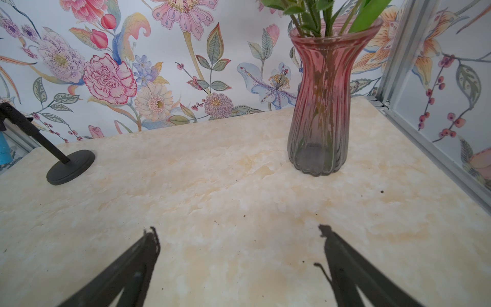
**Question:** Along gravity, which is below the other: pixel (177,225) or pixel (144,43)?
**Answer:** Pixel (177,225).

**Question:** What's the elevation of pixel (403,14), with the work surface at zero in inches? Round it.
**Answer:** 6 inches.

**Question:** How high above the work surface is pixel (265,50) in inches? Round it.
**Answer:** 6 inches.

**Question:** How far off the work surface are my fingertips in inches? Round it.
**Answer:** 7 inches.

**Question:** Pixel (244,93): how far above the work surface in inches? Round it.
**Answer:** 2 inches.

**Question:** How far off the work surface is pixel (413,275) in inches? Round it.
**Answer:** 0 inches.

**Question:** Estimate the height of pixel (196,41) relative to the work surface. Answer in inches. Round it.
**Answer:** 8 inches.

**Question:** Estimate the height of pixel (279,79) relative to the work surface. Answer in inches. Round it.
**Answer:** 3 inches.

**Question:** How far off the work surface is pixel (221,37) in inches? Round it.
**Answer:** 7 inches.

